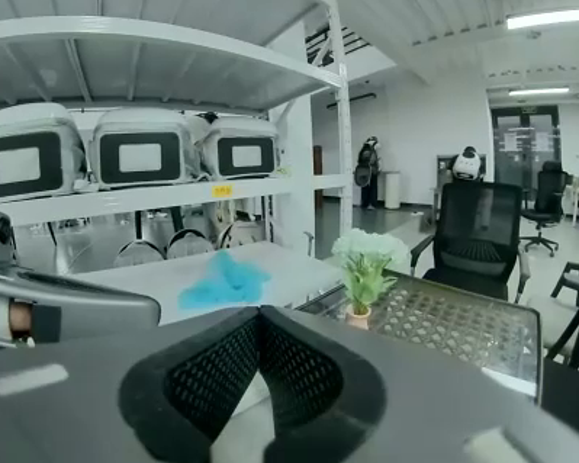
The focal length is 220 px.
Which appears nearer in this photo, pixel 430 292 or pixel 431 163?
pixel 430 292

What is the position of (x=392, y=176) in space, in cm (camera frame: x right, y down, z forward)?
(197.4, -100.1, 394.4)

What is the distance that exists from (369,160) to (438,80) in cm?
204.2

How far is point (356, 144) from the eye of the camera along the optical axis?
14.829 feet

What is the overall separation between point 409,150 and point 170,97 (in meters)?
4.261

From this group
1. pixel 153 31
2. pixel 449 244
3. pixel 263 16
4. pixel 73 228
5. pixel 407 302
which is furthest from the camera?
pixel 73 228

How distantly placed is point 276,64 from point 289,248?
96.1 centimetres

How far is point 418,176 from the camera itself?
3.838 meters

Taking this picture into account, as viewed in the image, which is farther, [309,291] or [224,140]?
[309,291]

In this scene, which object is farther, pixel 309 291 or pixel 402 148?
pixel 402 148

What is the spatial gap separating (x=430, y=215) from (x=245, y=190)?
4048 millimetres

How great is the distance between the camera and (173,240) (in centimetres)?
120.5

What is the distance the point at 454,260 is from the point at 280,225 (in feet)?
3.577

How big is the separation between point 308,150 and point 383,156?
3522 mm

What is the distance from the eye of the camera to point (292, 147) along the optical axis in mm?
1249

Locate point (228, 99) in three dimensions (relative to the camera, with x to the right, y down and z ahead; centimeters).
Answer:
(-30.0, -66.7, 95.9)

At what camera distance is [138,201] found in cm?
42.1

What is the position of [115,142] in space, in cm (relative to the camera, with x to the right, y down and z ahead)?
(-48.0, -23.5, 46.4)

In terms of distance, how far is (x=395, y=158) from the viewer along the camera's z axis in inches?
159.35

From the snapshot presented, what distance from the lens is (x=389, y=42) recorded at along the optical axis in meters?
2.070

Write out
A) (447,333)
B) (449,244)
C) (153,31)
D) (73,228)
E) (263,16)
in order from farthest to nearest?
(73,228)
(449,244)
(263,16)
(447,333)
(153,31)

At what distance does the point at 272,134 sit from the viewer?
0.828 m

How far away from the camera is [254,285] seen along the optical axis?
74.5cm
